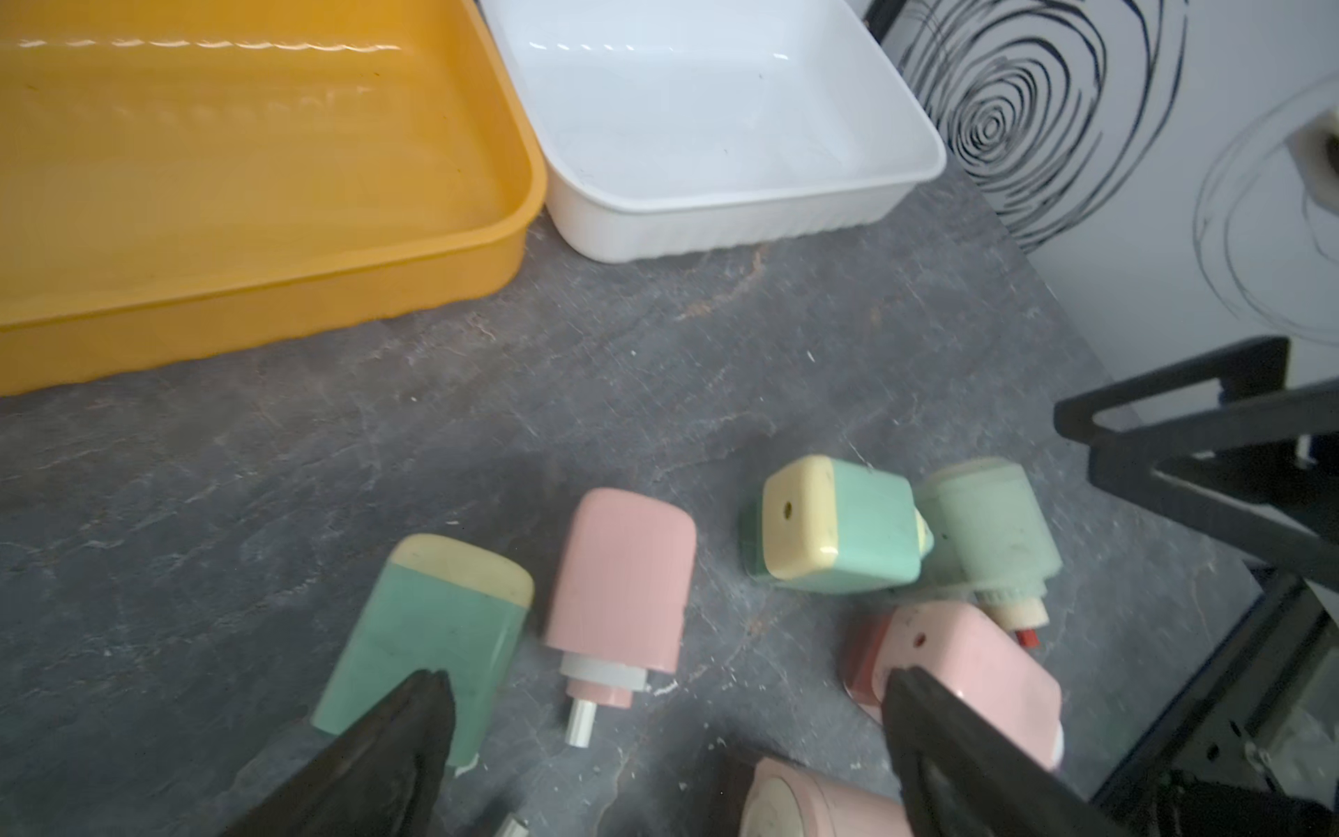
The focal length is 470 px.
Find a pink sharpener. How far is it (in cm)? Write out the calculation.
Location: (623, 580)
Edge pixels: (550, 608), (681, 635)
Size in pixels = √((681 − 550)² + (635 − 608)²) = 134 px
Physical size ≈ 5.3 cm
Distance = focal length × physical size ÷ size in pixels = 470 × 5.3 ÷ 134 = 18.6 cm
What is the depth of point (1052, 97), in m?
0.508
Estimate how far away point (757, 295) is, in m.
0.375
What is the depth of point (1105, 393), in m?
0.220
